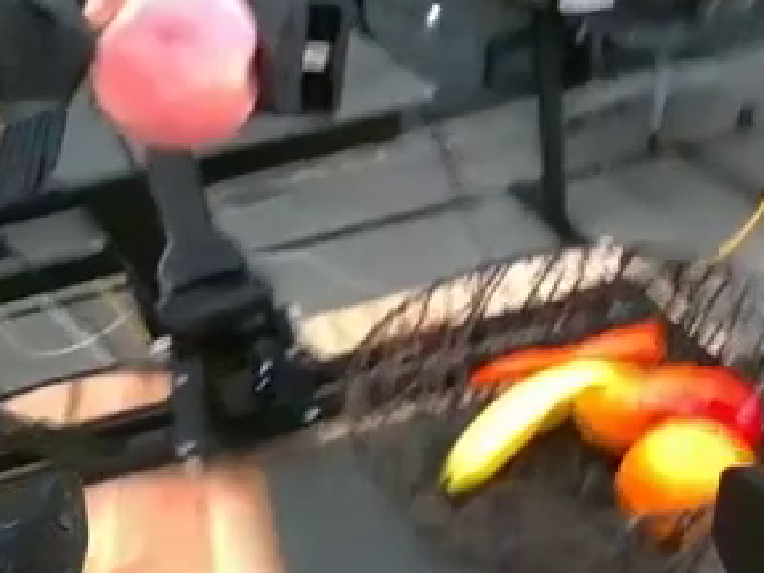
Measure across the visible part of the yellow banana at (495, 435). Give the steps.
True size ≈ 14.2 cm
Edges: (440, 480), (589, 361)
Apparent size = √((589 - 440)² + (480 - 361)²) = 191 px
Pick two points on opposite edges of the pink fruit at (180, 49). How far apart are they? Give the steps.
True size ≈ 6.6 cm
Edges: (96, 49), (255, 49)
Apparent size = 255 - 96 = 159 px
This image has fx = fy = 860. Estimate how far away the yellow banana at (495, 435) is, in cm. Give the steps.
Distance from the camera = focal length × true size / apparent size = 860 × 14.2 / 191 = 63.9 cm
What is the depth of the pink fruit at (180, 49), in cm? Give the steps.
Distance from the camera = focal length × true size / apparent size = 860 × 6.6 / 159 = 35.7 cm
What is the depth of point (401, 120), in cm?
103.8
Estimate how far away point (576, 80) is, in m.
3.698
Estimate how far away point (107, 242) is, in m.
1.034
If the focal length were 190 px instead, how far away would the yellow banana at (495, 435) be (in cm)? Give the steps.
Distance from the camera = focal length × true size / apparent size = 190 × 14.2 / 191 = 14.1 cm
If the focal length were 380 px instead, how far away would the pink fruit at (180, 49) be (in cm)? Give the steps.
Distance from the camera = focal length × true size / apparent size = 380 × 6.6 / 159 = 15.8 cm
